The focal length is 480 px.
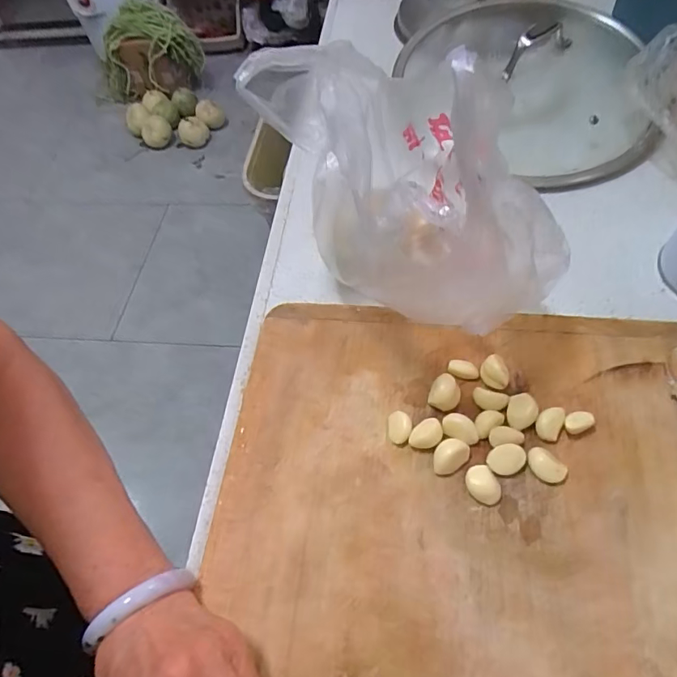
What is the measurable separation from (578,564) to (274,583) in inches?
8.14

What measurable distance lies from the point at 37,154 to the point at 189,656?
7.551 ft

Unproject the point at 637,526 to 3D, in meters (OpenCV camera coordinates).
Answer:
(0.205, 0.129, 0.330)

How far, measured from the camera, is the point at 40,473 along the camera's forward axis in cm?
30.7

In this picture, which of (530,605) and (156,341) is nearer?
(530,605)

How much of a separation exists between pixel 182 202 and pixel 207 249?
0.266 m

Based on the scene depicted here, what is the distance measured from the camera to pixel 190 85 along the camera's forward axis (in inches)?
79.46

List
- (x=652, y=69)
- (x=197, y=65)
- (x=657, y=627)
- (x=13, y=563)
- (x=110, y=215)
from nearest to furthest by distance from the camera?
(x=657, y=627) → (x=13, y=563) → (x=652, y=69) → (x=110, y=215) → (x=197, y=65)

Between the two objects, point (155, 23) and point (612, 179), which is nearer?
point (612, 179)

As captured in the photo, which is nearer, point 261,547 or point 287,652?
point 287,652

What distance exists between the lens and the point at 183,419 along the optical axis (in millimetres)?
1299

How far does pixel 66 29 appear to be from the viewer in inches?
86.27

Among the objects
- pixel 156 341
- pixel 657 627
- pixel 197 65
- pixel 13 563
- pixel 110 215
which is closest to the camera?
pixel 657 627

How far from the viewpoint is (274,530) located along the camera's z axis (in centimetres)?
35.3

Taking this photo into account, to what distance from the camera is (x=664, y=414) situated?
1.204 ft

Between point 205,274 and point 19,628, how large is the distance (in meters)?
1.271

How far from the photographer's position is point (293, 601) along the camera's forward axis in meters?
0.327

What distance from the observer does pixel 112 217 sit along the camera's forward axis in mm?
1716

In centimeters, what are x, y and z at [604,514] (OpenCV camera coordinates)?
(18.6, 12.3, 33.6)

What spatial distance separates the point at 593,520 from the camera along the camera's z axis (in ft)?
1.100

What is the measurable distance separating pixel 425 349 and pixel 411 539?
15.3 cm

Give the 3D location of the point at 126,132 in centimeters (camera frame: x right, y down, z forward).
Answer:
(-85.7, -83.5, 194.9)

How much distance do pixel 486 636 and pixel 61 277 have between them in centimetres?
173.3
